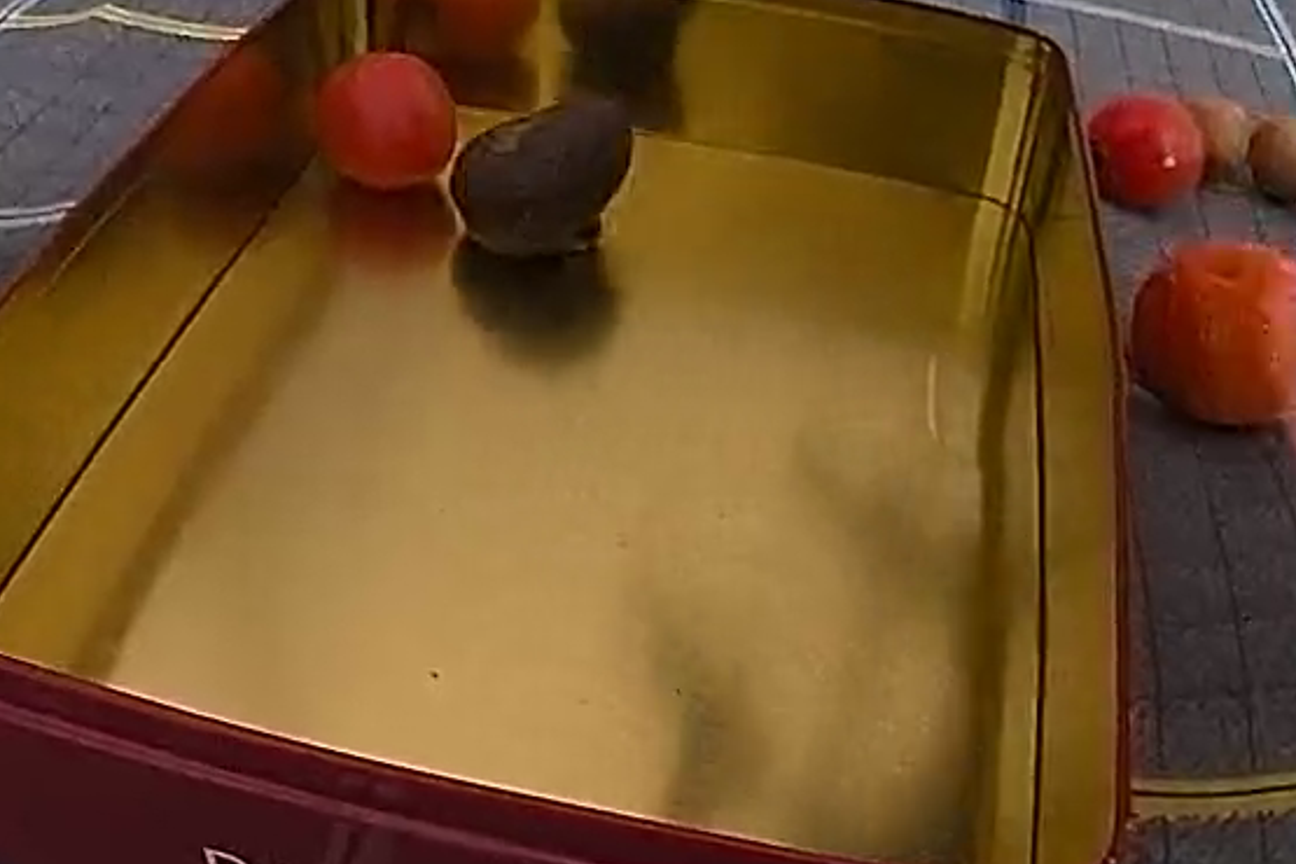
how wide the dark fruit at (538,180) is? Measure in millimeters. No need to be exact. Just about 40 mm.
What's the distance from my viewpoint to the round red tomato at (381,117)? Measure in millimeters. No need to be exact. About 320 mm.
